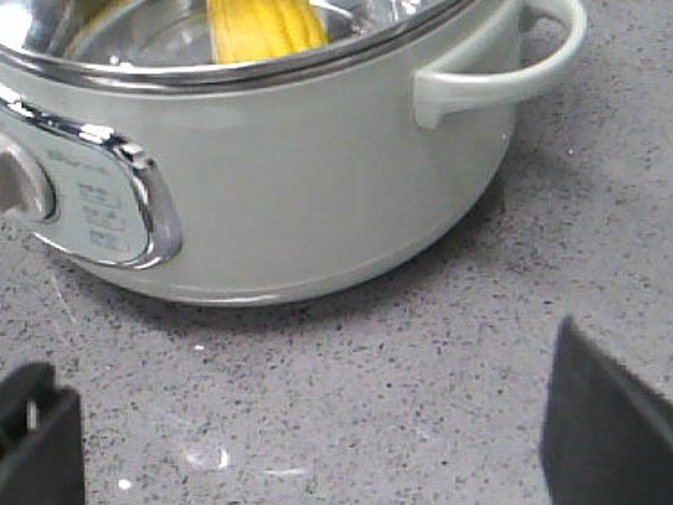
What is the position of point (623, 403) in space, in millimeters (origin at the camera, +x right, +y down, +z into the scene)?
(30, 16, 98)

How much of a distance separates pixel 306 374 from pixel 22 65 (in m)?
0.16

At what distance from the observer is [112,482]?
0.34m

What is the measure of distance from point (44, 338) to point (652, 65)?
0.34 metres

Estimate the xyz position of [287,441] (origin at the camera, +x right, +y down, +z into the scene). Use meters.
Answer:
(-0.019, 0.072, 0.348)

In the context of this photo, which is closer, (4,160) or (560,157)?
(4,160)

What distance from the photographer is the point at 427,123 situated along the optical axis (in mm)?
312

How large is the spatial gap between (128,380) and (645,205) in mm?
244

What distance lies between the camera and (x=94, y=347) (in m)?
0.38

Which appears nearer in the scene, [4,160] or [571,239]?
[4,160]

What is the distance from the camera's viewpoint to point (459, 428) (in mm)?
349

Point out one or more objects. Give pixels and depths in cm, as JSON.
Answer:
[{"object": "pale green-white electric pot", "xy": [258, 169], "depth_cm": 30.2}]

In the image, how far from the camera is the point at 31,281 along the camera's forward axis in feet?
1.33

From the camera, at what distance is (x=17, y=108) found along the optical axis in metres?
0.30

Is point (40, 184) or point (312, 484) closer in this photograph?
point (40, 184)

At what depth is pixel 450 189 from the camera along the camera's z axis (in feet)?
1.17

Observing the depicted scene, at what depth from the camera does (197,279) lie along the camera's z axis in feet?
1.13
